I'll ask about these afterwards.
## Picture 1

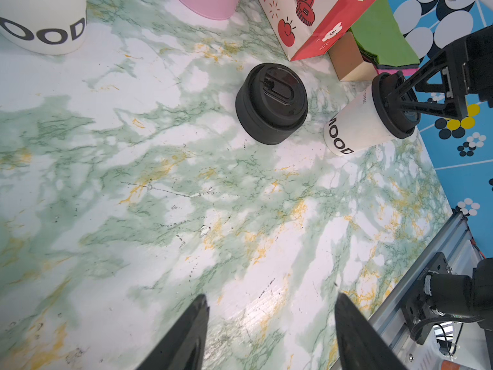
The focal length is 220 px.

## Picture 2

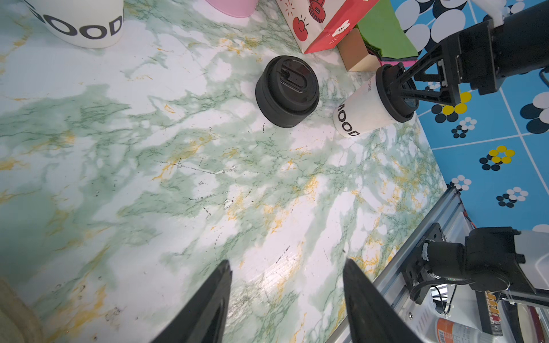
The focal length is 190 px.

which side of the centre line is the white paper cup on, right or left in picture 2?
left
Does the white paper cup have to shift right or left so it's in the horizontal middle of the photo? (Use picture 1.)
right
